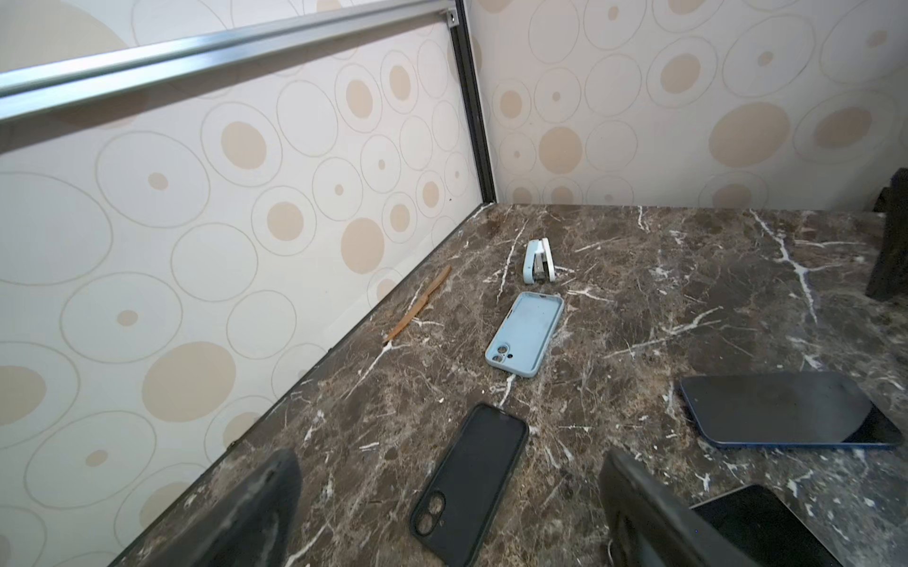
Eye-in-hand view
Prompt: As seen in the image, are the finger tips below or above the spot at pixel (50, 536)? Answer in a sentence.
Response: In the image, the finger tips are above the spot at pixel (50, 536).

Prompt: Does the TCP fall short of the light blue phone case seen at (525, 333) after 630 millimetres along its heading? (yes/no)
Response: no

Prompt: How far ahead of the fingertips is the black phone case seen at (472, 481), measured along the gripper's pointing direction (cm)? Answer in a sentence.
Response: In the pointing direction, the distance still to close between the jaws and the black phone case seen at (472, 481) is 15.1 centimetres.

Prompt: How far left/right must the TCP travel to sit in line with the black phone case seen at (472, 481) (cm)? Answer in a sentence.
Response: The arm's lateral step to align the jaws with the black phone case seen at (472, 481) is 2.6 centimetres right.

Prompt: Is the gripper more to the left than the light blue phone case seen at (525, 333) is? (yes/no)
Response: yes

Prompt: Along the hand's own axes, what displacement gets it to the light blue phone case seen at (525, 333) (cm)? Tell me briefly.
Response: Move 11.7 centimetres right, 18.6 centimetres down and 32.7 centimetres forward.

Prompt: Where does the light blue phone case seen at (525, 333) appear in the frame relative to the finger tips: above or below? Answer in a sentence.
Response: In the frame, the light blue phone case seen at (525, 333) is above the finger tips.

